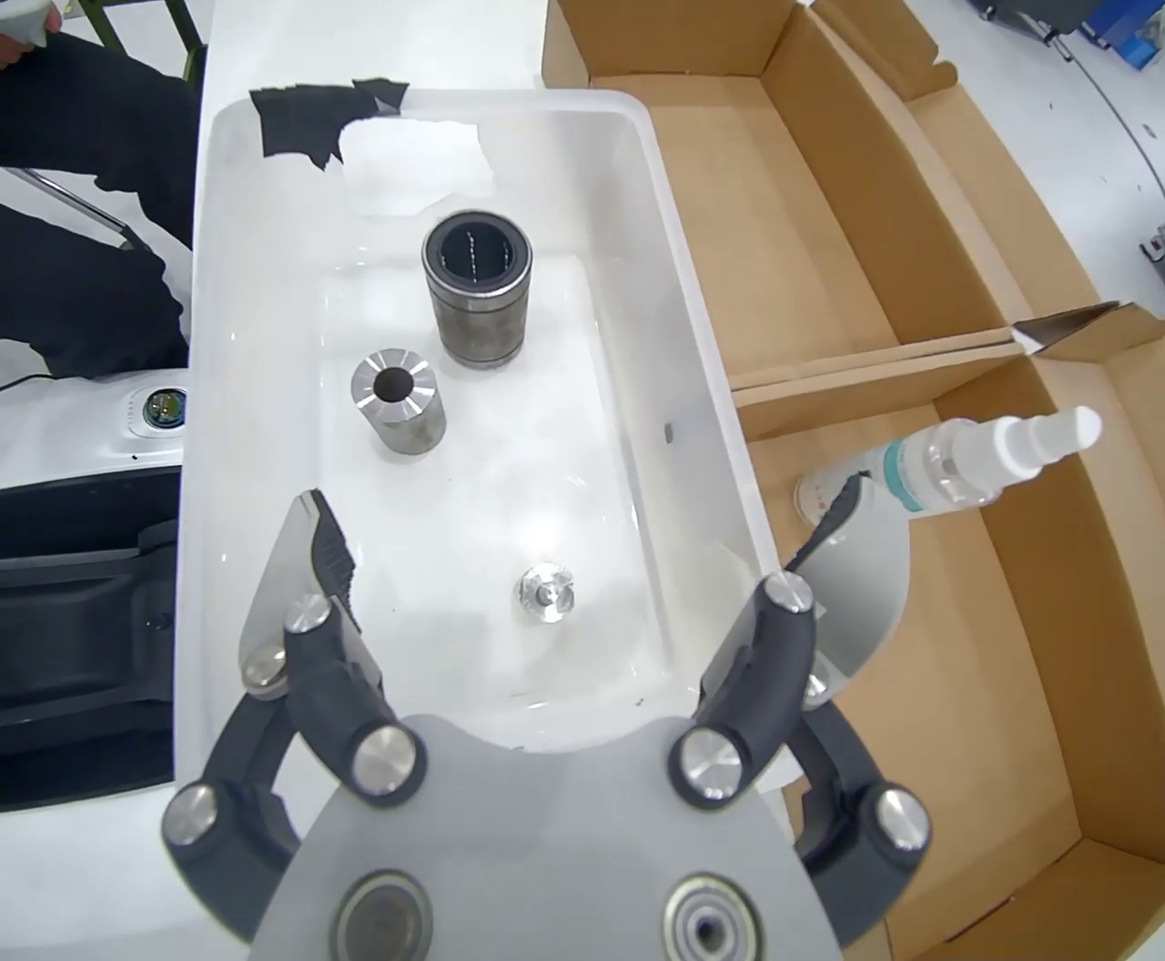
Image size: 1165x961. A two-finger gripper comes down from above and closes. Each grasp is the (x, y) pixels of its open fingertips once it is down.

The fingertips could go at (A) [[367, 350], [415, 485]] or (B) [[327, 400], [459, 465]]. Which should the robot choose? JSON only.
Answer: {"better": "A", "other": "blocked"}

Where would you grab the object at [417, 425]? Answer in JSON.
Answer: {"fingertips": [[369, 444], [449, 382]]}

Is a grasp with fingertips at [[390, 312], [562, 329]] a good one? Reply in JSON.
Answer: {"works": true}

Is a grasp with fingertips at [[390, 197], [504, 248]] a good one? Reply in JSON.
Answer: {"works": false, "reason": "finger_hits_object"}

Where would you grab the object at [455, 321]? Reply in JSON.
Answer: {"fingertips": [[410, 293], [548, 289]]}

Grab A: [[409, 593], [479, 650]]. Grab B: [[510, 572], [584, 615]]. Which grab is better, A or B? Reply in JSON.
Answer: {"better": "B", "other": "misses"}

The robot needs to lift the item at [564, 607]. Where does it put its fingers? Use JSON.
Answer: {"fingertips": [[505, 568], [589, 619]]}

